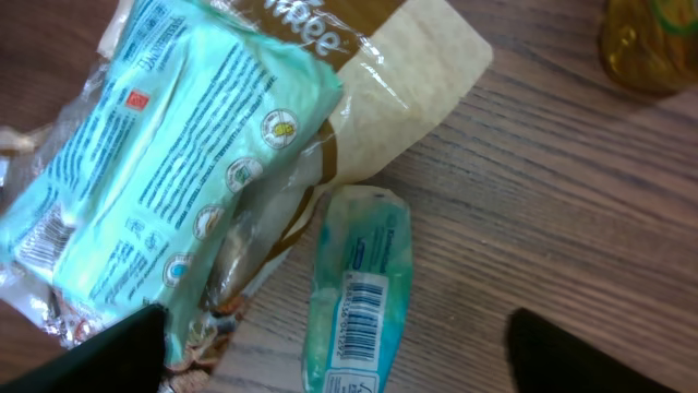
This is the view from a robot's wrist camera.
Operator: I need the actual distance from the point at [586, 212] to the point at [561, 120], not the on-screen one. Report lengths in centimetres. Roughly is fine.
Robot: 4 centimetres
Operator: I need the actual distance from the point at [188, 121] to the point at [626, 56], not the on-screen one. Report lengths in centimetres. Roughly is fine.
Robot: 17 centimetres
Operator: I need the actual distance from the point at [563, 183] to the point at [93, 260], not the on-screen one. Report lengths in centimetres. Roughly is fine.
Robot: 19 centimetres
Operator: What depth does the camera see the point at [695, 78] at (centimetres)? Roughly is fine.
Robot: 12 centimetres
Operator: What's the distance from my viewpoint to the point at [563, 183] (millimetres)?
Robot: 153 millimetres
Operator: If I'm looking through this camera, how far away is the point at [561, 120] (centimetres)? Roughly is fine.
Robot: 15 centimetres
